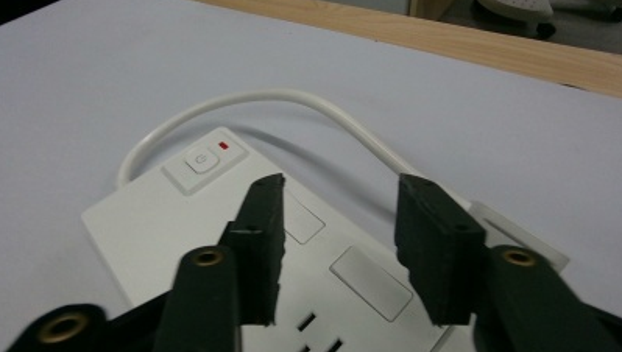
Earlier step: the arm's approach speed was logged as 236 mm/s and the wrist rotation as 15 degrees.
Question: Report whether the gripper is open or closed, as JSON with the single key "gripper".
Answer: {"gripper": "open"}

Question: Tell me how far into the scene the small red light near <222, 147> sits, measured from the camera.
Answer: Around 0.177 m.

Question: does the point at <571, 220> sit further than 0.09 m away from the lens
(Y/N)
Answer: Y.

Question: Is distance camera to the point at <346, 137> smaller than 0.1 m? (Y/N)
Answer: N.

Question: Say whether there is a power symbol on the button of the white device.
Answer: Yes, there is.

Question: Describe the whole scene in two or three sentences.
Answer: A white power strip with a push button and socket slots lies on a pale surface, with a white cord curving behind it. Two black gripper fingers reach in from the bottom of the view. A light wooden edge runs across the top right, with part of the room visible beyond it.

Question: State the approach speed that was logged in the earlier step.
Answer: The logged approach speed was 236 mm/s.

